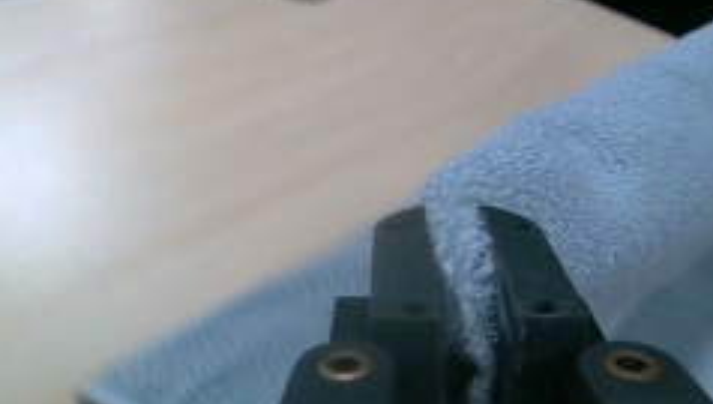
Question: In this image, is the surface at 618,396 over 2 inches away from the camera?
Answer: yep

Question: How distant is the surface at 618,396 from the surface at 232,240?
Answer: 10 inches

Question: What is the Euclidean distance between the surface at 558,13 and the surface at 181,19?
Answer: 14 inches

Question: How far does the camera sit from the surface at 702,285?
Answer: 13 inches

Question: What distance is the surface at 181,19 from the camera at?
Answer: 18 inches

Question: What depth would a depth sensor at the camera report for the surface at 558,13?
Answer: 24 inches

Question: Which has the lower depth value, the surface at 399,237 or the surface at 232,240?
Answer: the surface at 399,237

